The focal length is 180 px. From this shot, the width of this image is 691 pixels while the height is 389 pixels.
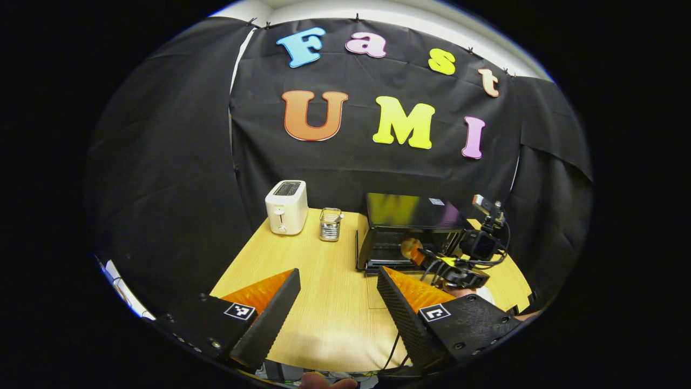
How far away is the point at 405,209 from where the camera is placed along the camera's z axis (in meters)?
0.493

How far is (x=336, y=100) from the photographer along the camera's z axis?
2.362 ft

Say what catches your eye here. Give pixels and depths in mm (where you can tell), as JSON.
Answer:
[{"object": "metal holder", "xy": [330, 224], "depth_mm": 619}, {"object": "oven", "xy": [410, 214], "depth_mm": 467}, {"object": "white toaster", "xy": [286, 207], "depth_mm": 566}, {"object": "wooden table", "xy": [324, 308], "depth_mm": 347}, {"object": "bun", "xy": [410, 246]}]

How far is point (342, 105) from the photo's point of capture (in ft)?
2.418

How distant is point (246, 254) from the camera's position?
0.481 metres

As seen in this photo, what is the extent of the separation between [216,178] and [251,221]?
1.330 ft

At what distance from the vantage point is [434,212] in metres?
0.486

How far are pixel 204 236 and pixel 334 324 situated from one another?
71.0cm

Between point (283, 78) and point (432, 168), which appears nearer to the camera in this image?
point (283, 78)

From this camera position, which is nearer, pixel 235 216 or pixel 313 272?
pixel 313 272

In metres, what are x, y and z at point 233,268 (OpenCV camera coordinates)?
(-0.343, 0.243, 0.407)

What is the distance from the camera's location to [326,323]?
11.85 inches

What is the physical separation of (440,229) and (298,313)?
0.430m

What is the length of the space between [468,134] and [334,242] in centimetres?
95.9

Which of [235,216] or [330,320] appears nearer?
[330,320]

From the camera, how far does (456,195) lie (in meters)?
0.878

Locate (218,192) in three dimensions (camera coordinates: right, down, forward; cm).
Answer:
(-60.3, -3.7, 66.0)

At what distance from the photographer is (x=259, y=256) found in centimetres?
48.7
